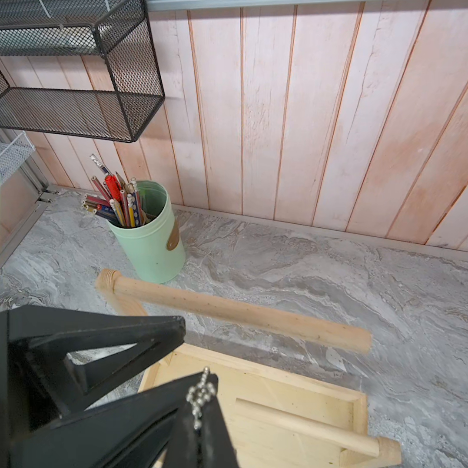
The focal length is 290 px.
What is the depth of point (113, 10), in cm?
31.3
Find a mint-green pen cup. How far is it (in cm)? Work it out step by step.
Position in the image: (152, 244)
Endpoints: (123, 249), (175, 218)
Span in pixels = √((175 − 123)² + (249 − 218)²) = 61 px
True span ≈ 9.8 cm
Depth = focal length × true span ÷ span in pixels = 290 × 9.8 ÷ 61 = 46.6 cm
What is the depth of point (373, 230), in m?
0.55
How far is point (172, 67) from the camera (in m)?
0.45
